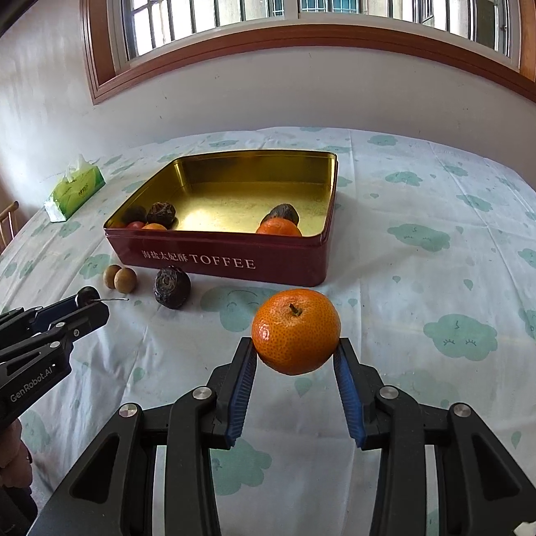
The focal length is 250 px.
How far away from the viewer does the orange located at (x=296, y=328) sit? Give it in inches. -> 4.1in.
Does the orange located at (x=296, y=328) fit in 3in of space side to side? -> Yes.
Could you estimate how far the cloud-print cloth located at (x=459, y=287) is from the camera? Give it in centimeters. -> 20.1cm.
